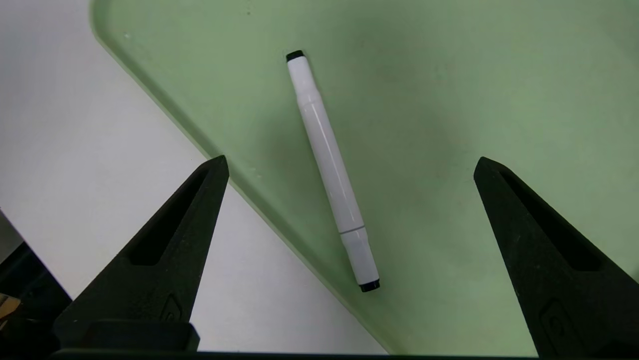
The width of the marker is 1.6 centimeters.
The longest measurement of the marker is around 15.3 centimeters.
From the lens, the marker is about 19.5 centimeters away.
